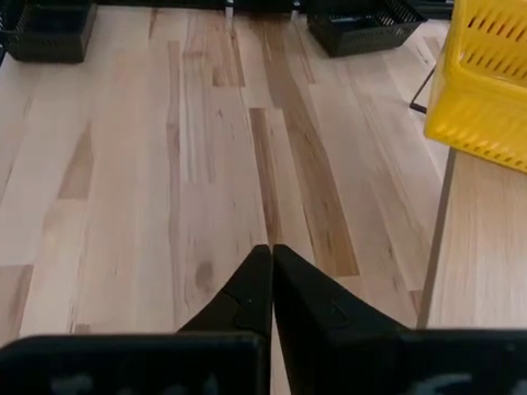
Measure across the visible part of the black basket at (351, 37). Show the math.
Actual size: about 15.8 cm
Edge pixels: (310, 28), (415, 28)
Size in the image = 415 - 310 = 105 px
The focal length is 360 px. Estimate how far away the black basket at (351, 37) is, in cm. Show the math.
Distance = focal length * actual size / size in the image = 360 * 15.8 / 105 = 54.2 cm
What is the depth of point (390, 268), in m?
0.364
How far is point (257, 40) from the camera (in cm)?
54.3
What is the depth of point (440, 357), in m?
0.035
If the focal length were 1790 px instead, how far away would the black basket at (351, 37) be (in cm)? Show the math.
Distance = focal length * actual size / size in the image = 1790 * 15.8 / 105 = 269.4 cm
